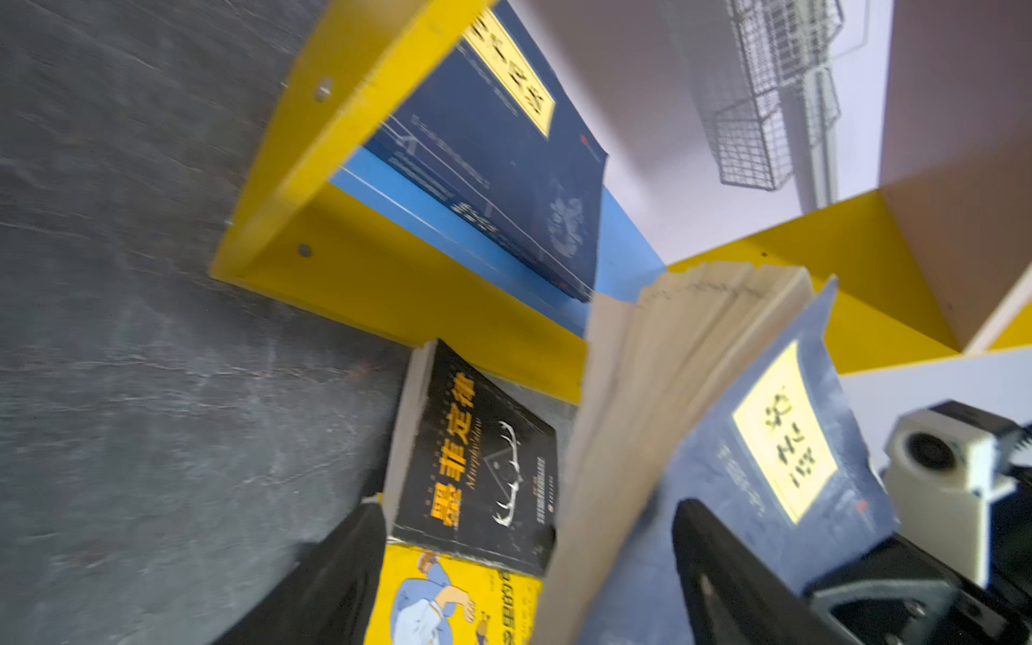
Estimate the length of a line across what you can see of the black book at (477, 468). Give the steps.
Physical span ~ 14.5 cm
Edge pixels: (456, 556), (497, 386)
Span in pixels = sqrt((497 - 456)**2 + (556 - 386)**2) = 175 px
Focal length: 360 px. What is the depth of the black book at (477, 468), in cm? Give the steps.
Distance from the camera = focal length * physical span / span in pixels = 360 * 14.5 / 175 = 29.8 cm
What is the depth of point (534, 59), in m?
0.24
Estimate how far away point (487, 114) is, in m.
0.21
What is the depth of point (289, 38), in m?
0.31
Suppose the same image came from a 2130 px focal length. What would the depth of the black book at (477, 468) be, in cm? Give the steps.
Distance from the camera = focal length * physical span / span in pixels = 2130 * 14.5 / 175 = 176.5 cm
